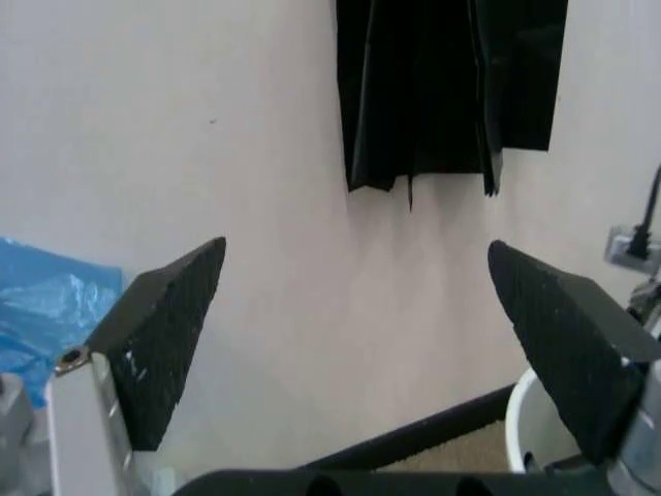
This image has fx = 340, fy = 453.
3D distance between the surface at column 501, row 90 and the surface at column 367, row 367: 36.0 centimeters.
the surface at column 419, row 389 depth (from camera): 59.1 centimeters.
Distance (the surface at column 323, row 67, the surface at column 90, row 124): 27.0 centimeters.
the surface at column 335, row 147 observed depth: 43.9 centimeters.
